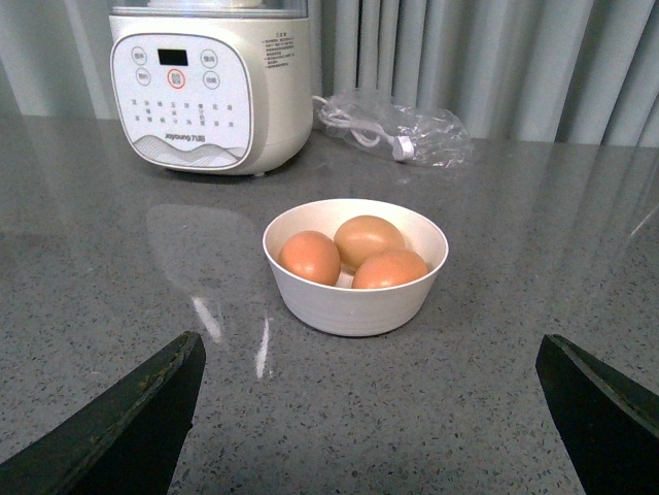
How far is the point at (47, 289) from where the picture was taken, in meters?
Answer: About 0.289m.
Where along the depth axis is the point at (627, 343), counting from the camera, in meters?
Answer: The camera is 0.250m from the point at (627, 343).
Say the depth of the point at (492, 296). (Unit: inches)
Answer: It's roughly 11.4in from the lens.
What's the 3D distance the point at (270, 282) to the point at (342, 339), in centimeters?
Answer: The distance is about 7.9cm.
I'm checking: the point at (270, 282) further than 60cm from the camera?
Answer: no
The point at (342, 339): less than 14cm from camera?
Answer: no
